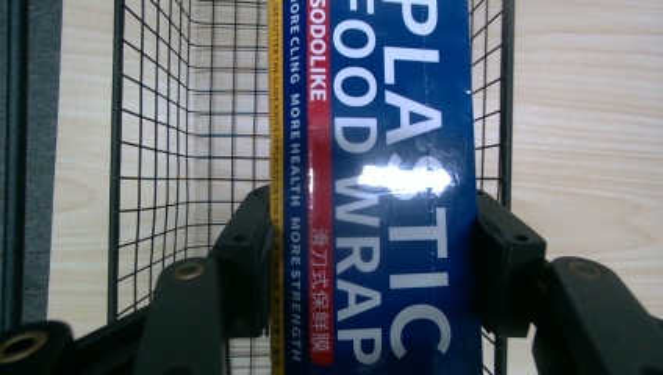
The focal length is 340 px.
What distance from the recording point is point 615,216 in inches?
8.56

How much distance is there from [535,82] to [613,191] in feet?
0.287

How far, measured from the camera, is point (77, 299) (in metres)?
0.195

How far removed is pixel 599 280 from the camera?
0.210 ft

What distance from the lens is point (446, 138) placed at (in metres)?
0.085

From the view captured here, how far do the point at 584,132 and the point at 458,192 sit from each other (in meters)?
0.188

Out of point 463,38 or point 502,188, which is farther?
point 502,188

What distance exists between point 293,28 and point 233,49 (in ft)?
0.434

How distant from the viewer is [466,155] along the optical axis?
8.6cm

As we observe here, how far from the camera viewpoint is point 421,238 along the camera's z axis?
8.3 centimetres

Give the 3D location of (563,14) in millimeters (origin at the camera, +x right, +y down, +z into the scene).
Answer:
(147, -110, 213)

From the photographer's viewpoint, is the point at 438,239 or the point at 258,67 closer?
the point at 438,239

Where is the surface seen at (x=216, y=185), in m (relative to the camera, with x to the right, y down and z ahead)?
(-0.068, -0.002, 0.199)

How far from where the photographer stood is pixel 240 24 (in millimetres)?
199

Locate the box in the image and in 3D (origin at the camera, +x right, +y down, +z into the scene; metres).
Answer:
[383, 188], at (0.013, 0.000, 0.082)

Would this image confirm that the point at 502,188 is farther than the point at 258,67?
No

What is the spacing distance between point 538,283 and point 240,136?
16.9cm

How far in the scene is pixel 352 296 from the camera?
0.079m
